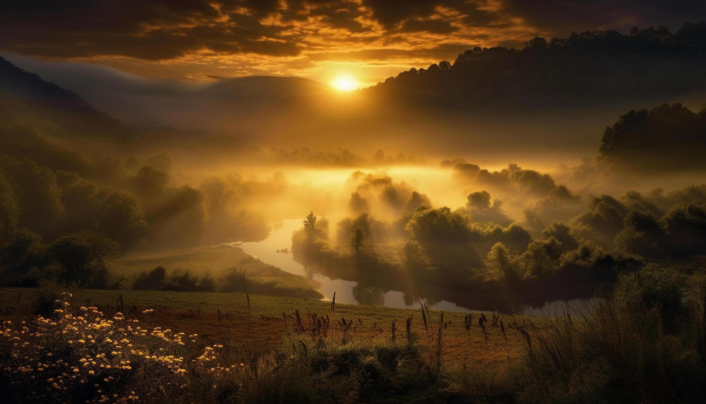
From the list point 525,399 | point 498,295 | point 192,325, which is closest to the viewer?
point 525,399

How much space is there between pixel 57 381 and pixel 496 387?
9.58 meters

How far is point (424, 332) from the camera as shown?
1891cm

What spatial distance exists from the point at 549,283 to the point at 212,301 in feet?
110

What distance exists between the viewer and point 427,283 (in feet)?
163

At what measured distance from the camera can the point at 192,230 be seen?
7881cm

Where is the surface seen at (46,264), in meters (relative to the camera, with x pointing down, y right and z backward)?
(6.85, -33.93, -45.72)

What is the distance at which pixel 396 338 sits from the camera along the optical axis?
45.2ft

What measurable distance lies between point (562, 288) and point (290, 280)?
29380 millimetres

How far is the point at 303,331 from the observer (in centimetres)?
1409

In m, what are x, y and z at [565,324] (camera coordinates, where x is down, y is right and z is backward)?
(2.76, 4.79, -9.30)

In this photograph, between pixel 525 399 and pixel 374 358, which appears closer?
pixel 525 399

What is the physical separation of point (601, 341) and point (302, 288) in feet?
129

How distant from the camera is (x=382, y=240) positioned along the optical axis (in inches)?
2709

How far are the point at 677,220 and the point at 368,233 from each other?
4166 centimetres

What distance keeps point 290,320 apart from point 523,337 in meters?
13.7

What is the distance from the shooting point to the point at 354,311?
28.0m

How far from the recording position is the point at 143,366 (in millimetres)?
9164

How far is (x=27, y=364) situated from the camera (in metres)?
9.18

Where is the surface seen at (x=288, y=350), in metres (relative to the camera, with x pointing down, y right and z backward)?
(3.93, -1.70, -10.97)

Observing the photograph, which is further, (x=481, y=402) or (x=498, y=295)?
(x=498, y=295)

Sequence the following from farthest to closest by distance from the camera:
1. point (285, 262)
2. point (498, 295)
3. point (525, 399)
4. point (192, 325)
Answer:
point (285, 262)
point (498, 295)
point (192, 325)
point (525, 399)
